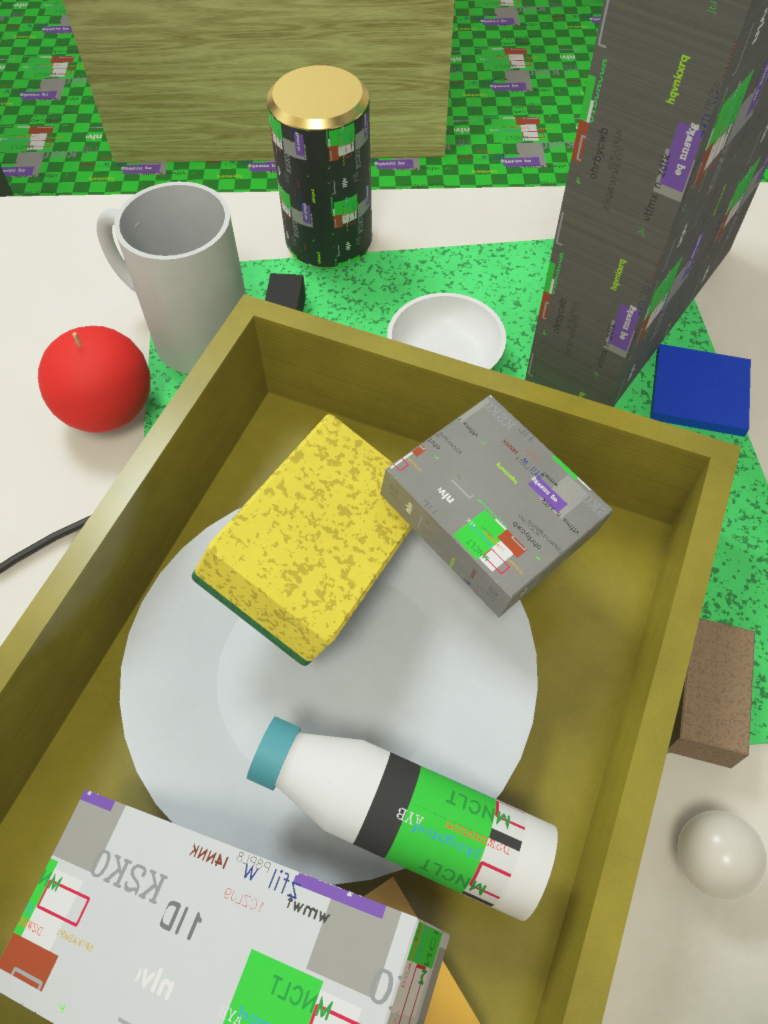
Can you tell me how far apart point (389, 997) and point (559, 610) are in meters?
0.24

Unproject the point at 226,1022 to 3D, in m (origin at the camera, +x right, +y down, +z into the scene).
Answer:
(-0.057, 0.185, 0.306)

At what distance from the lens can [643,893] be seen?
411mm

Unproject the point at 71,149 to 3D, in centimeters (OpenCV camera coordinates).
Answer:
(-65.5, -75.9, 177.1)

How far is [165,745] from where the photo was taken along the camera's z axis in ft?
1.40

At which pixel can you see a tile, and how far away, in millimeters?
[701,390], 559 millimeters

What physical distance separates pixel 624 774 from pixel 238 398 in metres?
0.31

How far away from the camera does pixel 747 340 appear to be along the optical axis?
1.955ft

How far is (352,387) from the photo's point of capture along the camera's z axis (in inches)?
20.69

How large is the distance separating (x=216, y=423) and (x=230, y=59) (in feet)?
4.35

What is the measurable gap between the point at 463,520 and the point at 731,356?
0.905 feet

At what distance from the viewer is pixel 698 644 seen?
44.7cm

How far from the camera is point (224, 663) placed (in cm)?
46.4

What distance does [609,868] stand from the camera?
0.34 m

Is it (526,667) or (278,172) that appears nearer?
(526,667)

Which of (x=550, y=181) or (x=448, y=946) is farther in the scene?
(x=550, y=181)

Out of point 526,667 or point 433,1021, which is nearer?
point 433,1021

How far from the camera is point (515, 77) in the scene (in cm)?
189.3
